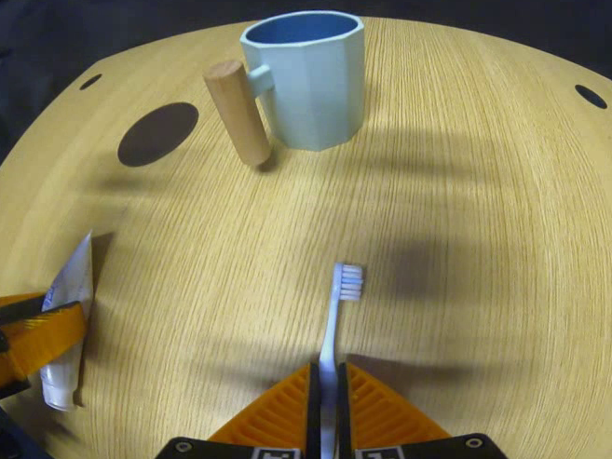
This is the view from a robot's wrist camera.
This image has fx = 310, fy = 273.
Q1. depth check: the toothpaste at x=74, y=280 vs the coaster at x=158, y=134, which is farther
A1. the coaster

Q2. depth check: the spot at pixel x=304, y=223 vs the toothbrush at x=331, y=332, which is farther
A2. the spot at pixel x=304, y=223

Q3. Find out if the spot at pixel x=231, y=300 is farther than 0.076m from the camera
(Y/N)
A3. Y

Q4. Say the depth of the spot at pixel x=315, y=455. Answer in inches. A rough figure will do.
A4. ~3in

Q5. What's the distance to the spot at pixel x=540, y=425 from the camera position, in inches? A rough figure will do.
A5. ~4in

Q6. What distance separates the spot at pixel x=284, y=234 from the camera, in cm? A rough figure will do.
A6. ~19cm

